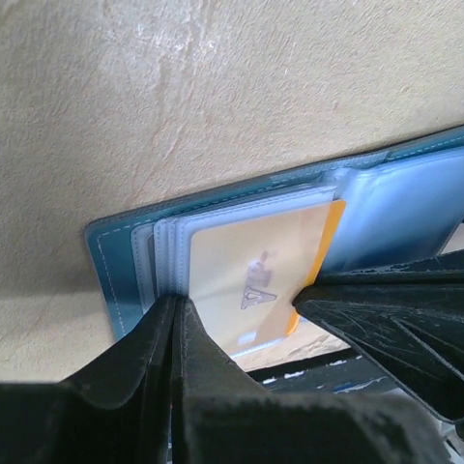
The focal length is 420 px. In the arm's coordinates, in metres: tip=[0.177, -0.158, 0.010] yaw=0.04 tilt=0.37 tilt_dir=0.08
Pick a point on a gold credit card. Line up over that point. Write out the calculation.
Gold credit card: at (257, 256)
Going straight down, the gripper lands at: (166, 285)
Offset right in the picture ≈ 0.030 m
Offset up in the picture ≈ 0.016 m
Picture right, in the arm's axes = (cos(yaw), sin(yaw)) = (cos(0.04), sin(0.04)) = (0.999, 0.040)
Picture up, in the arm's axes = (-sin(yaw), cos(yaw)) = (-0.040, 0.999)
Move = offset right * picture right + offset up * picture up = 0.030 * (0.999, 0.040) + 0.016 * (-0.040, 0.999) = (0.029, 0.017) m
Goal = tip + move = (0.177, -0.158) + (0.029, 0.017) = (0.206, -0.141) m
Length of the move = sqrt(0.029^2 + 0.017^2) = 0.034 m
Lined up to begin with (within 0.02 m)? 0.034 >= 0.02, so no
